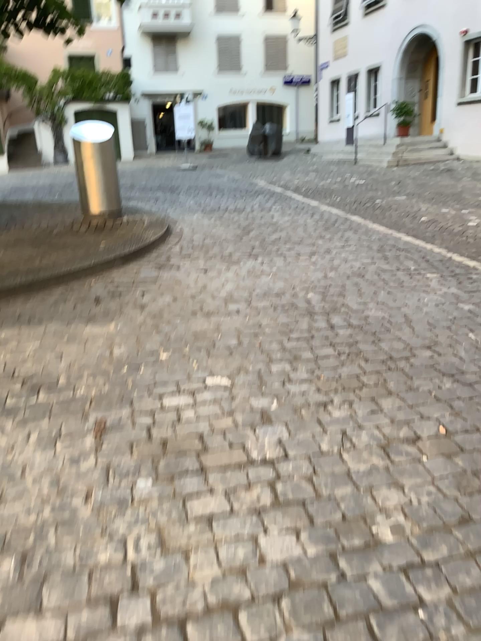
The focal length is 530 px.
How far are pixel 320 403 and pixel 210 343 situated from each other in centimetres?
93

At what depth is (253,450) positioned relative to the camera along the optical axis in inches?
89.4

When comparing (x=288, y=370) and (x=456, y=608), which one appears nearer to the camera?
(x=456, y=608)

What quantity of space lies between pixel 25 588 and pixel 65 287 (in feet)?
9.59

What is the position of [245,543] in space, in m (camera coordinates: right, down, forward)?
(0.02, 0.76, 1.76)

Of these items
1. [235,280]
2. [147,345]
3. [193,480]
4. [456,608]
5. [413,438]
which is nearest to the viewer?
[456,608]

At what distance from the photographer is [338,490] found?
2.04 metres

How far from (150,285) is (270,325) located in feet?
4.06

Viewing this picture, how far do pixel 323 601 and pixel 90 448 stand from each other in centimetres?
115

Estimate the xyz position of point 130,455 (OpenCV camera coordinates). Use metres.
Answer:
(-0.45, 0.59, 2.21)

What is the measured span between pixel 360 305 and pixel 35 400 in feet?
8.06

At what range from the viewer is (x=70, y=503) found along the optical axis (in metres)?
1.93

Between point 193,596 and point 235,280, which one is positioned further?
point 235,280

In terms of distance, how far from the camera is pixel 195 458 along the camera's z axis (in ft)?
7.25

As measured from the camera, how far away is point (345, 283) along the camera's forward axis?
4574 mm

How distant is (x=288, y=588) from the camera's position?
5.25 ft

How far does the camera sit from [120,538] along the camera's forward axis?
1.77 metres

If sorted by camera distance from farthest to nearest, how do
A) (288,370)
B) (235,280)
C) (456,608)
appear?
(235,280)
(288,370)
(456,608)

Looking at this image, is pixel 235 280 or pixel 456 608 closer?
pixel 456 608

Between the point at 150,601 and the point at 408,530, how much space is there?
901mm

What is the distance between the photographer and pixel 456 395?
9.13 feet

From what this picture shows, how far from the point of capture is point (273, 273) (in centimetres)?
480

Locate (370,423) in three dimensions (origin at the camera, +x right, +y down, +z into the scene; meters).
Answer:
(0.62, 0.52, 2.50)
